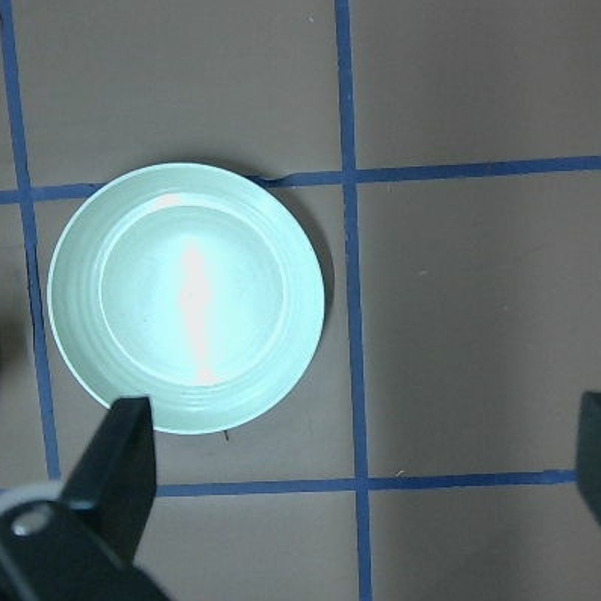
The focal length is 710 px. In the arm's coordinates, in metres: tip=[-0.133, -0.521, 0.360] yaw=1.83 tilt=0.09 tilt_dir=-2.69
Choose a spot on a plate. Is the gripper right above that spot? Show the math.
Plate: at (185, 292)
Spot straight below the gripper: (350, 234)
Error right in the image ≈ -0.122 m
Error up in the image ≈ -0.041 m
Image right, in the arm's axes = (cos(yaw), sin(yaw)) = (cos(1.83), sin(1.83)) = (-0.256, 0.967)
Image up, in the arm's axes = (-sin(yaw), cos(yaw)) = (-0.967, -0.256)
Move = error right × image right + error up × image up = -0.122 × (-0.256, 0.967) + (-0.041) × (-0.967, -0.256) = (0.071, -0.107) m
Goal = tip + move = (-0.133, -0.521) + (0.071, -0.107) = (-0.062, -0.628) m
Length of the move = √(0.071² + (-0.107)²) = 0.128 m
Lined up (within 0.02 m)? 0.128 ≥ 0.02, so no
